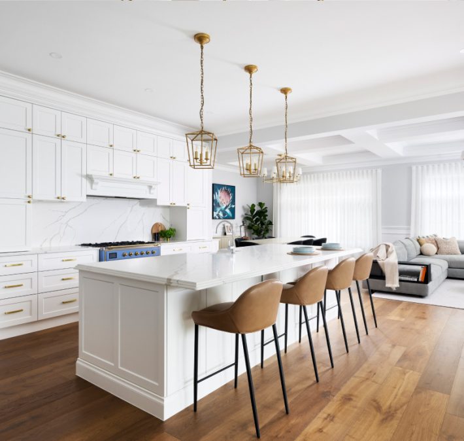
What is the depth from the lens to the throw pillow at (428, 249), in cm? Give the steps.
Edge pixels: (420, 249), (437, 249)
Physical size across the line of sight ≈ 33.9 cm
Size in the image = 437 - 420 = 17 px
Focal length ≈ 350 px
Distance from the camera = focal length × physical size / size in the image = 350 × 33.9 / 17 = 697.9 cm
